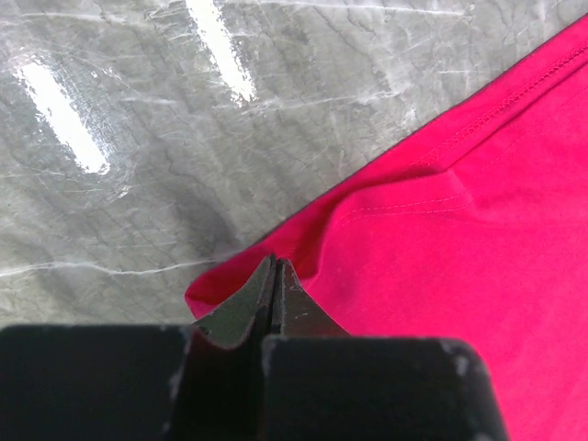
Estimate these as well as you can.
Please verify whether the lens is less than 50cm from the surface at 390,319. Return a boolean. True
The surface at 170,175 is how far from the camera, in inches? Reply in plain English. The z-distance from the camera to the surface at 170,175 is 5.7in.
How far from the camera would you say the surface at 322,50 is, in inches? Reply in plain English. Along the camera's viewing axis, the surface at 322,50 is 5.7in out.
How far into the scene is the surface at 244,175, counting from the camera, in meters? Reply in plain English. The depth of the surface at 244,175 is 0.153m.
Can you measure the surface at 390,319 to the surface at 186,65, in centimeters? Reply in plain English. The estimated distance from the surface at 186,65 to the surface at 390,319 is 16.1cm.
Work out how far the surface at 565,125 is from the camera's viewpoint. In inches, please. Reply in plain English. Seen from the camera, the surface at 565,125 lies at a depth of 7.6in.
